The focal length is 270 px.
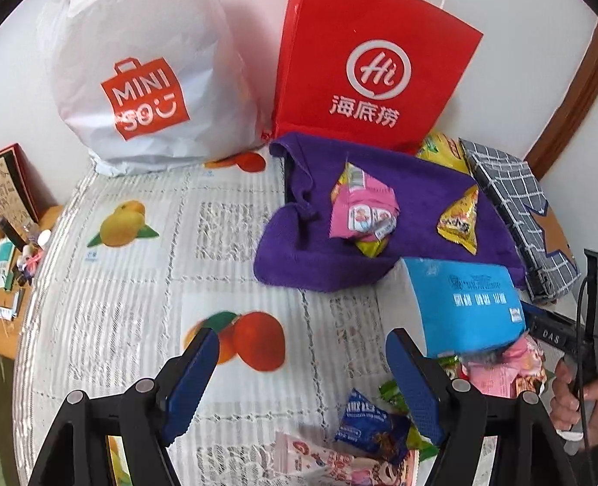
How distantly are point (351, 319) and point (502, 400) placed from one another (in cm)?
17.4

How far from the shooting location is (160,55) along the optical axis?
18.2 centimetres

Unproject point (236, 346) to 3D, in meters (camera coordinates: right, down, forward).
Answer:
(-0.050, 0.082, 0.195)

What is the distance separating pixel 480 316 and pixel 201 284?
0.809 ft

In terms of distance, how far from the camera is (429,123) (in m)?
0.33

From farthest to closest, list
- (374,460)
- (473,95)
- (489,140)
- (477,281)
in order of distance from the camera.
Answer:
(489,140) > (473,95) > (477,281) > (374,460)

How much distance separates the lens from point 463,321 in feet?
0.58

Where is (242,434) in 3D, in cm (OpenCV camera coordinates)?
(-4.2, 13.7, 15.3)

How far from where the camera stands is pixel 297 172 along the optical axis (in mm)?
320

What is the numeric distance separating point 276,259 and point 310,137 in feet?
0.66

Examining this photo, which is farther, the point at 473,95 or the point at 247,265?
the point at 473,95

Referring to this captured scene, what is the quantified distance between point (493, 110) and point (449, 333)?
536 millimetres

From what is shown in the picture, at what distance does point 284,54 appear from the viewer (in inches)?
10.63

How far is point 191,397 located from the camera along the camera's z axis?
74 mm

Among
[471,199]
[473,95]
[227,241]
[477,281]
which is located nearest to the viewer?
[477,281]

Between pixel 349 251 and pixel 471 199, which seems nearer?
pixel 349 251

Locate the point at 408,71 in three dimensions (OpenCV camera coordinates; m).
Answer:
(0.137, -0.222, 0.266)

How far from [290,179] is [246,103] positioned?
11.7cm

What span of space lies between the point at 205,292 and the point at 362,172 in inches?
7.48

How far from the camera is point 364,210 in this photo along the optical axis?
232 mm

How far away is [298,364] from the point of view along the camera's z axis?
196mm

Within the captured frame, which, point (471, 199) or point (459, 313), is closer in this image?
point (459, 313)

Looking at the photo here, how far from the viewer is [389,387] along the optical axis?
184 millimetres
